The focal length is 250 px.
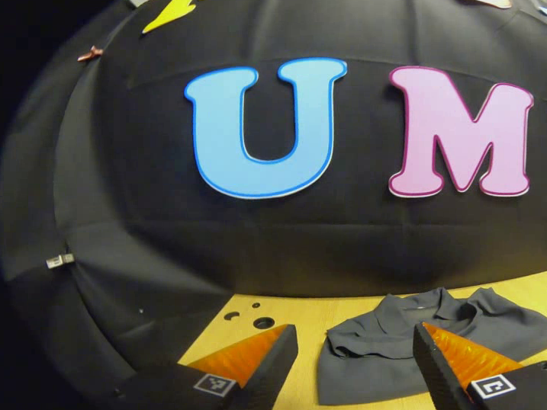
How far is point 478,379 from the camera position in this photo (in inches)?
1.80

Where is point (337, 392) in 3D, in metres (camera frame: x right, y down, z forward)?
(0.067, 0.335, 0.269)

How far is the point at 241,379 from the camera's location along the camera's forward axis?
0.268ft

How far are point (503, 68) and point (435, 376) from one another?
2.107ft

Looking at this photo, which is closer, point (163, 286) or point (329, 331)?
point (329, 331)

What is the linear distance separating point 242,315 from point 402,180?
52.7 cm

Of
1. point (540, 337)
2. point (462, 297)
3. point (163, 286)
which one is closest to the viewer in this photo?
point (540, 337)

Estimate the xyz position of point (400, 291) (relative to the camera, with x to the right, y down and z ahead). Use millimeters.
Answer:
(303, 249, 512)

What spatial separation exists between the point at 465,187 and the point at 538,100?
0.348 metres

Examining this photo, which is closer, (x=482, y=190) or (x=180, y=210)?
(x=482, y=190)

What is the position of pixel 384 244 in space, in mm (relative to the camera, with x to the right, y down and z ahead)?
(231, 95, 471)

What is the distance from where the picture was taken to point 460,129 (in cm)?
34.5

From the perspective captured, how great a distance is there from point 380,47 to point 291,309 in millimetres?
701

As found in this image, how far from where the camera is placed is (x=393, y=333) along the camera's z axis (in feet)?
1.267

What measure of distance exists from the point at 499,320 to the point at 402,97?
0.587 m

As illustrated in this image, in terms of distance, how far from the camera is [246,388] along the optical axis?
7.5cm

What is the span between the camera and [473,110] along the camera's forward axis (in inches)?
12.89

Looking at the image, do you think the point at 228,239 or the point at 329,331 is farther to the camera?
the point at 228,239

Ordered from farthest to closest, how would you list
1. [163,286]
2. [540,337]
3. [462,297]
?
[163,286] → [462,297] → [540,337]

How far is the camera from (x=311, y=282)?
0.570 metres

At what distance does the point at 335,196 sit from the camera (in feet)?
1.515

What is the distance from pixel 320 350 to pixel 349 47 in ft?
2.209

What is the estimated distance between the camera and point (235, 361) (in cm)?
9.9
